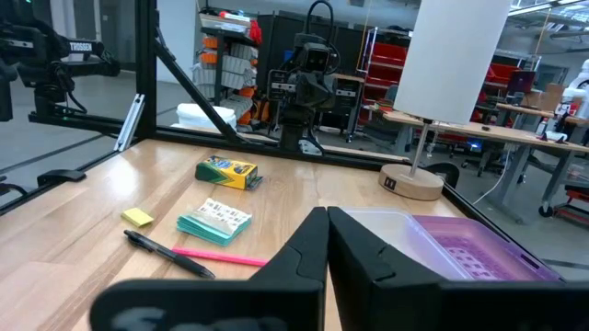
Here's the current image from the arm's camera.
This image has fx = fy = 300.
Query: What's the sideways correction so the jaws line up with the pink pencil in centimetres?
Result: left 10.4
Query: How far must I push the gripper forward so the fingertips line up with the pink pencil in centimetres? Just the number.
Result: 20.3
